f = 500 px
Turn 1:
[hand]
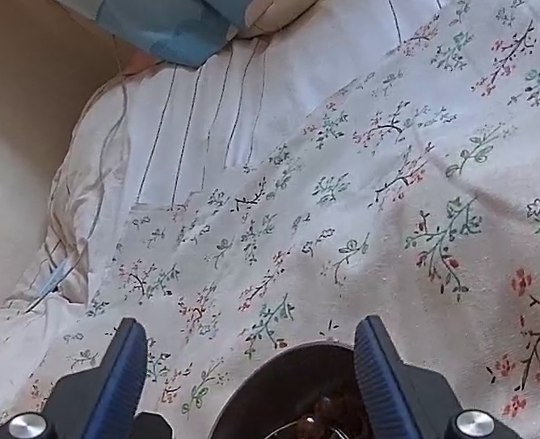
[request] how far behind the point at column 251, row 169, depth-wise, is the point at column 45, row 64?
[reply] 52.1 centimetres.
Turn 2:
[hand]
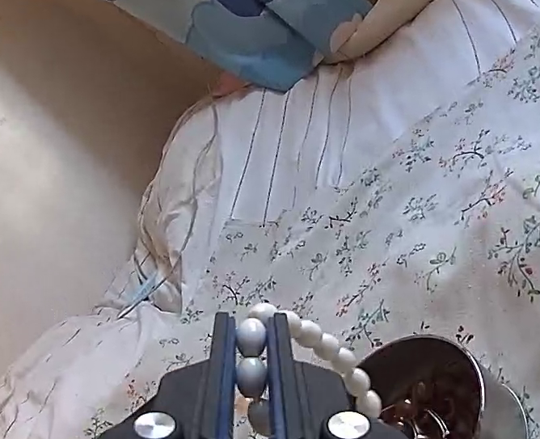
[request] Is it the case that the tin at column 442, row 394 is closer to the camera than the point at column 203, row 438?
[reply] No.
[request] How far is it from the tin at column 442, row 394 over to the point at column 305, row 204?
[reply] 45.4 centimetres.
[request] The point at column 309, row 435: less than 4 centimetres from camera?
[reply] No.
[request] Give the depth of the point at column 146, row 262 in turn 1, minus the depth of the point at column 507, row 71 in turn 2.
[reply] 19.7 centimetres.
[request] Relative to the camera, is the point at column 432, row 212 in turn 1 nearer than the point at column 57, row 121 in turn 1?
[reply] Yes.
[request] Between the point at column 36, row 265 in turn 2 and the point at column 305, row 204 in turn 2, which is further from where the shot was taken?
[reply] The point at column 36, row 265 in turn 2.
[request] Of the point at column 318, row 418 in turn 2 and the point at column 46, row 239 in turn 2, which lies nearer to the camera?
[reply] The point at column 318, row 418 in turn 2.
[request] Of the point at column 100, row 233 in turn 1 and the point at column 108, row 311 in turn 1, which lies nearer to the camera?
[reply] The point at column 108, row 311 in turn 1.
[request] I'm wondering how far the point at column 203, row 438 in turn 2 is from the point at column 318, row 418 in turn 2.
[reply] 2.3 centimetres.
